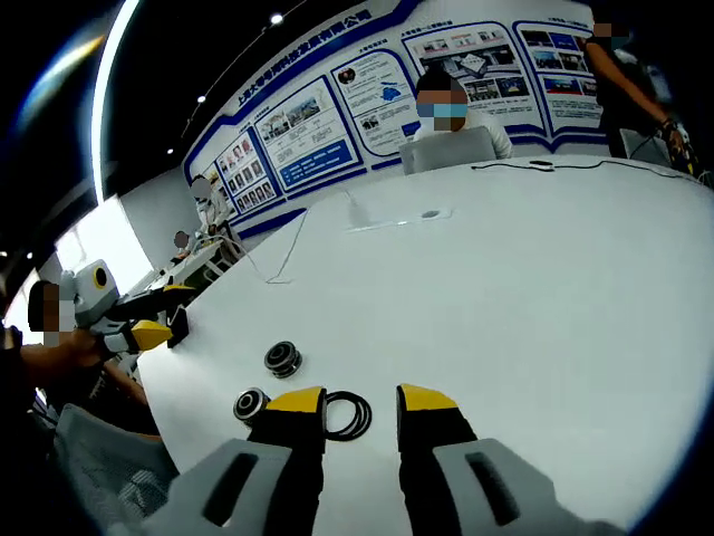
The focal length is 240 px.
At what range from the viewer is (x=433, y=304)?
255 millimetres

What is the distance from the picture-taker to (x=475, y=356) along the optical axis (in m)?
0.177

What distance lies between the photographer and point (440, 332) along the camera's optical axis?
218mm

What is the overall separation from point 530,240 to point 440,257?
0.468ft

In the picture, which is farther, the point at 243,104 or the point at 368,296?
the point at 243,104

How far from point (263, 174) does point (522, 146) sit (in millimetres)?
2964

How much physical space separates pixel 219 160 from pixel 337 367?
12.604ft

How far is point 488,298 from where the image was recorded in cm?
22.6

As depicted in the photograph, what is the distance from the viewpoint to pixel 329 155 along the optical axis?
2.251 m

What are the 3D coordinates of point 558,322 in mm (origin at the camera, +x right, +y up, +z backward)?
(182, -42, -159)

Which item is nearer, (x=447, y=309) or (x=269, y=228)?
(x=447, y=309)

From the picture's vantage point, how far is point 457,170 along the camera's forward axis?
796 mm

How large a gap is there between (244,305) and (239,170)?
322.0cm

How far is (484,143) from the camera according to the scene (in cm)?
80.2

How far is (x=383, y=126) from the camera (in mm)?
1862

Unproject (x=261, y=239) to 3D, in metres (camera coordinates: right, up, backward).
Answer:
(-1.603, 0.593, -3.525)

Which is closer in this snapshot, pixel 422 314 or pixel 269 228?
pixel 422 314

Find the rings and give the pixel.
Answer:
(347,415)
